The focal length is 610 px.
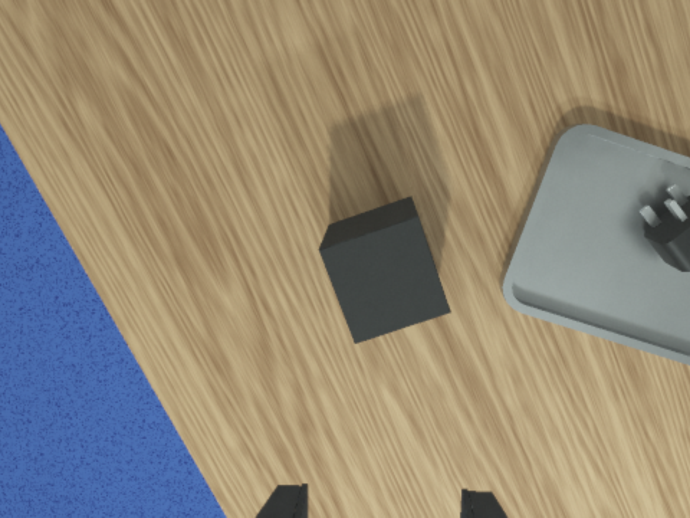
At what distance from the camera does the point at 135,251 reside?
0.438 metres

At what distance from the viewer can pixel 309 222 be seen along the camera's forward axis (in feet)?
1.397

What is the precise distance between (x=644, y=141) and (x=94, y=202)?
1.240ft

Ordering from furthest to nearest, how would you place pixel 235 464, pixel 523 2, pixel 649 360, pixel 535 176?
pixel 235 464
pixel 649 360
pixel 535 176
pixel 523 2

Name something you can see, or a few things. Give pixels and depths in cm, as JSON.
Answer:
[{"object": "plug", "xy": [687, 230], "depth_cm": 37.3}, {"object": "box", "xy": [383, 271], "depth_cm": 35.2}, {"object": "tray", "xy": [618, 272], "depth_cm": 41.9}]

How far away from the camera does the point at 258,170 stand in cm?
41.9

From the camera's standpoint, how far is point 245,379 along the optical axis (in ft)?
1.502

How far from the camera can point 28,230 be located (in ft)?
4.095

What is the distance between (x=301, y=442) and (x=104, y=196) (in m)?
0.229

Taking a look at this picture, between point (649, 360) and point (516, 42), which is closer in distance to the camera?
point (516, 42)

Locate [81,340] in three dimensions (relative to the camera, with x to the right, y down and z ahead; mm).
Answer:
(-546, 169, 1301)

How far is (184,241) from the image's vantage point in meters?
0.434

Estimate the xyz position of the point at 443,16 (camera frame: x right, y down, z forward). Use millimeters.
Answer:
(63, -156, 388)

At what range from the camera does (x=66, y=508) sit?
4.608 ft

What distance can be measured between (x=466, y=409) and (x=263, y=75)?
28.0 cm

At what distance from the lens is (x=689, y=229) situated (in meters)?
0.372

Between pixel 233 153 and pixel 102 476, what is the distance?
3.939 ft
